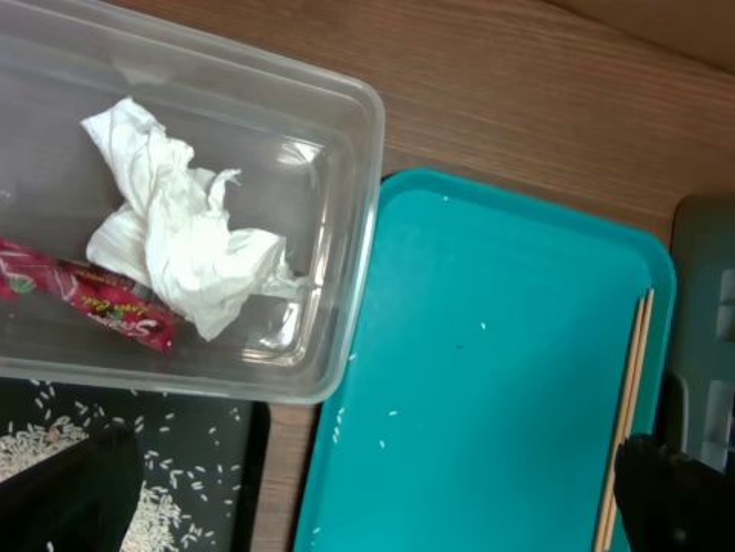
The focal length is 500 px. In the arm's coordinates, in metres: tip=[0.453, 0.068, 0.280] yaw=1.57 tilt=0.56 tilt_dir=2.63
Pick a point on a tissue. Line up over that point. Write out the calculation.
Tissue: pixel (163, 239)
Spot straight below the gripper: (266, 331)
Error right in the image: about -0.066 m
Error up in the image: about 0.060 m
Image right, in the arm's axes = (cos(yaw), sin(yaw)) = (cos(1.57), sin(1.57)) = (0.001, 1.000)
Image up, in the arm's axes = (-sin(yaw), cos(yaw)) = (-1.000, 0.001)
Move = error right * image right + error up * image up = -0.066 * (0.001, 1.000) + 0.060 * (-1.000, 0.001) = (-0.060, -0.066) m
Goal = tip + move = (0.453, 0.068) + (-0.060, -0.066) = (0.393, 0.002) m
Length of the move = sqrt((-0.060)^2 + (-0.066)^2) = 0.089 m
Already lined up (within 0.02 m)? 0.089 >= 0.02, so no
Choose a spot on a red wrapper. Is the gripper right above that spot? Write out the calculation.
Red wrapper: pixel (20, 273)
Spot straight below the gripper: (266, 331)
Error right in the image: about -0.150 m
Error up in the image: about 0.038 m
Image right, in the arm's axes = (cos(yaw), sin(yaw)) = (cos(1.57), sin(1.57)) = (0.001, 1.000)
Image up, in the arm's axes = (-sin(yaw), cos(yaw)) = (-1.000, 0.001)
Move = error right * image right + error up * image up = -0.150 * (0.001, 1.000) + 0.038 * (-1.000, 0.001) = (-0.038, -0.150) m
Goal = tip + move = (0.453, 0.068) + (-0.038, -0.150) = (0.415, -0.082) m
Length of the move = sqrt((-0.038)^2 + (-0.150)^2) = 0.155 m
Lined up (within 0.02 m)? 0.155 >= 0.02, so no
